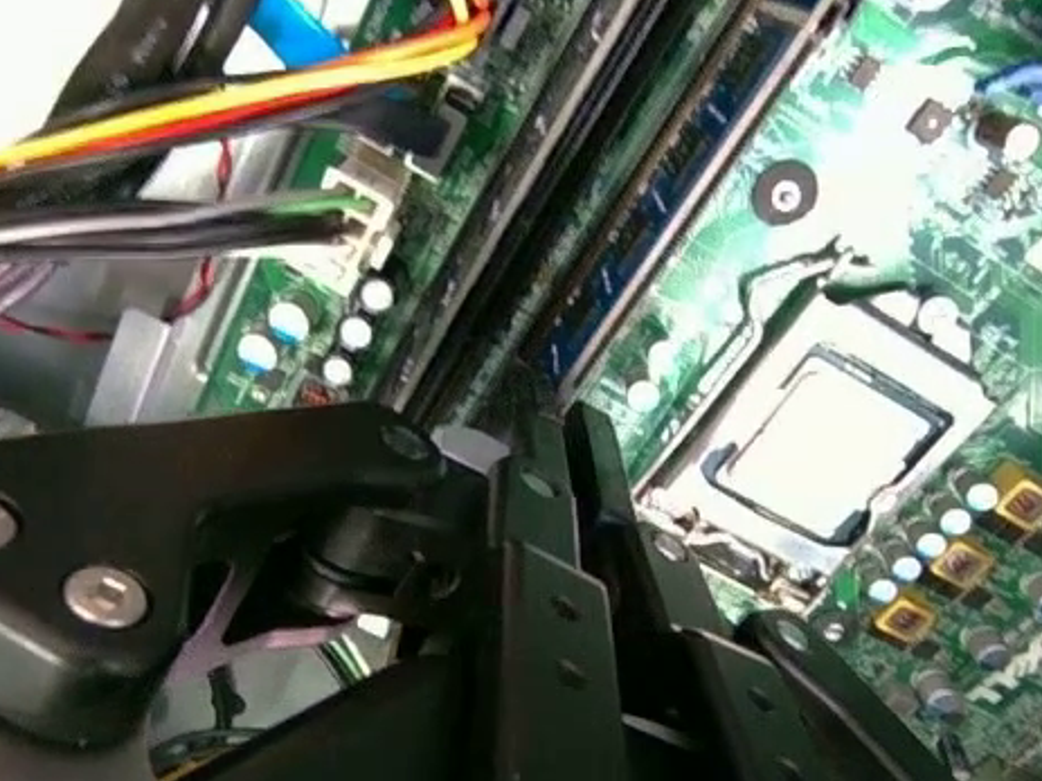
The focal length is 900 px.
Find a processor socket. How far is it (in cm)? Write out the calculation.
Pixel: (847, 408)
Opposite edges: (750, 541), (903, 328)
Apparent span = sqrt((903 - 750)**2 + (541 - 328)**2) = 262 px
Physical span ~ 5.4 cm
Distance from the camera = focal length * physical span / apparent span = 900 * 5.4 / 262 = 18.5 cm
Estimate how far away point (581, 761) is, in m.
0.077
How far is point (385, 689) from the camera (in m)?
0.084
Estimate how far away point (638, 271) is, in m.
0.166
